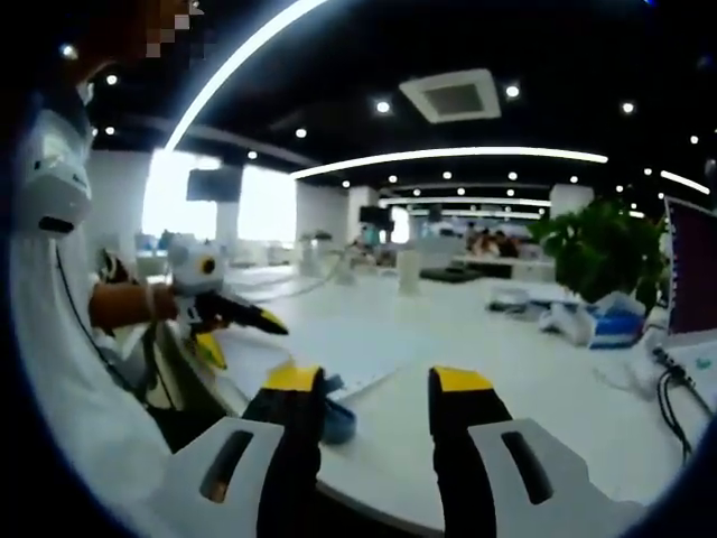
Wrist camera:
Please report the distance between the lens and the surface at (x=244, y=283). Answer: 0.75 m.
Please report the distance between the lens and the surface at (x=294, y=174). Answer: 5.47 m.
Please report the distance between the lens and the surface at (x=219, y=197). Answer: 1.98 m.
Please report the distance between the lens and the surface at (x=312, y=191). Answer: 5.87 m.
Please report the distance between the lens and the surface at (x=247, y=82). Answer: 2.14 m.
